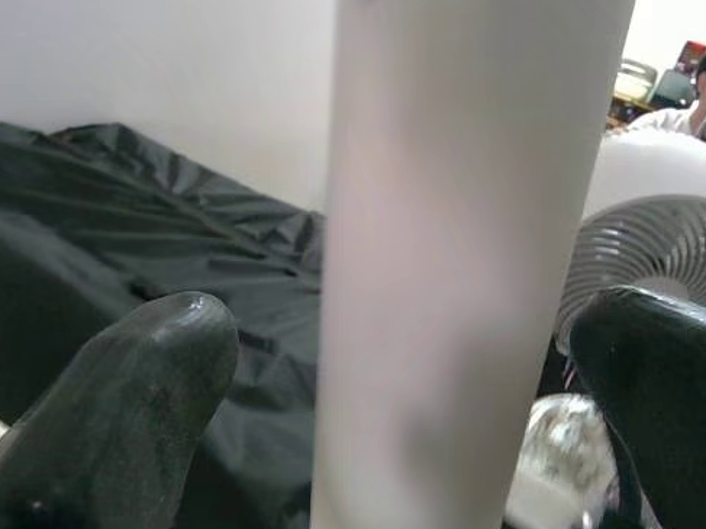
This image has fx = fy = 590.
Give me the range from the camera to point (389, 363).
9.3 cm
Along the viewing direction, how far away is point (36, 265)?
49.1 cm
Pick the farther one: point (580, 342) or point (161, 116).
Point (161, 116)
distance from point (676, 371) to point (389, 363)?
4.0 cm
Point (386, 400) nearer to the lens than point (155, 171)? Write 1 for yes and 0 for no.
1
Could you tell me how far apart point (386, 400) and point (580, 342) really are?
3.3 cm
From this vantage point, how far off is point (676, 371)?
7.6 cm
